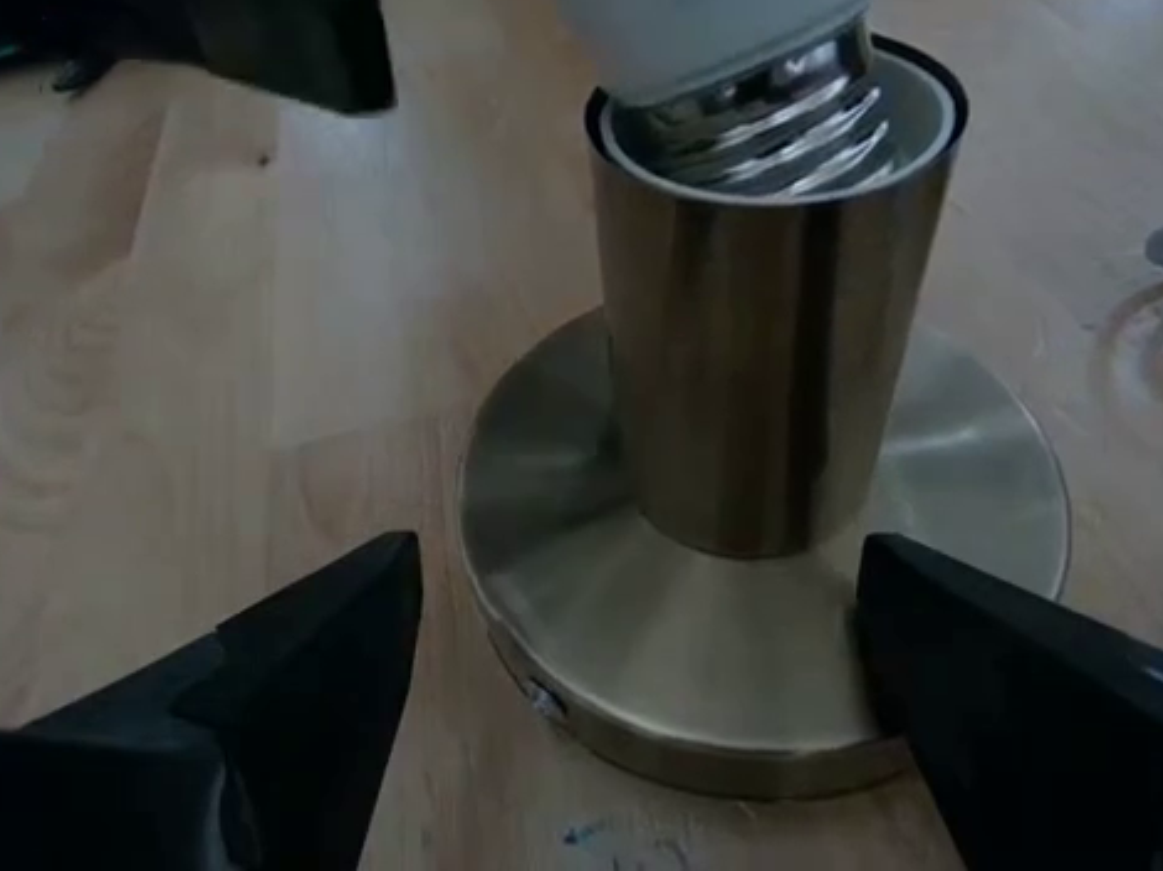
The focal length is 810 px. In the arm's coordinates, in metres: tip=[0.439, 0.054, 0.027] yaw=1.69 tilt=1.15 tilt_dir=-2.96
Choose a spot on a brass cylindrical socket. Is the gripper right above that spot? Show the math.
Brass cylindrical socket: pixel (768, 330)
Where the gripper would land: (658, 640)
Gap right in the picture ≈ 0.018 m
Gap up in the picture ≈ 0.014 m
Picture right, in the arm's axes = (cos(yaw), sin(yaw)) = (cos(1.69), sin(1.69)) = (-0.119, 0.993)
Picture up, in the arm's axes = (-sin(yaw), cos(yaw)) = (-0.993, -0.119)
Move = gap right × picture right + gap up × picture up = 0.018 × (-0.119, 0.993) + 0.014 × (-0.993, -0.119) = (-0.016, 0.016) m
Goal = tip + move = (0.439, 0.054) + (-0.016, 0.016) = (0.423, 0.070) m
Distance to move = √((-0.016)² + 0.016²) = 0.023 m
Lined up (within 0.02 m)? 0.023 ≥ 0.02, so no
